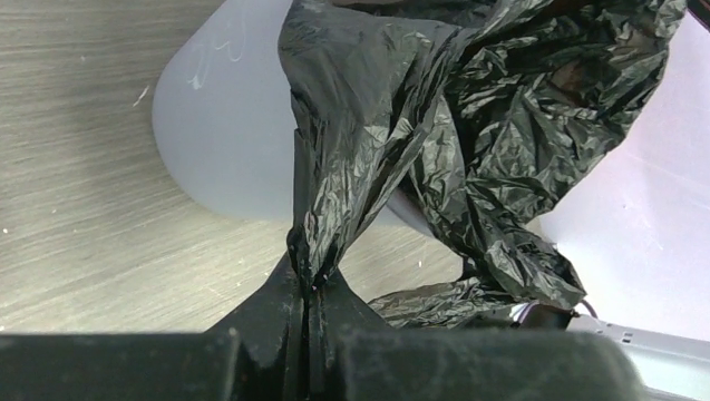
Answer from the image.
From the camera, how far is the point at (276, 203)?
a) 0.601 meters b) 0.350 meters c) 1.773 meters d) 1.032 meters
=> b)
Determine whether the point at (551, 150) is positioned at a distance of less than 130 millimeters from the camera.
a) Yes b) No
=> b)
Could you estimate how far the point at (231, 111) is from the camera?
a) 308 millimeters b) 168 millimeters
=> a)
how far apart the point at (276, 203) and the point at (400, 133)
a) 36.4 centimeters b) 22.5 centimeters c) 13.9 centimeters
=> b)
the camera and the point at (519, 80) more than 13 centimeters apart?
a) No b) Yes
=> b)
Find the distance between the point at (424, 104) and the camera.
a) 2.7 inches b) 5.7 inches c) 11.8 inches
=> b)
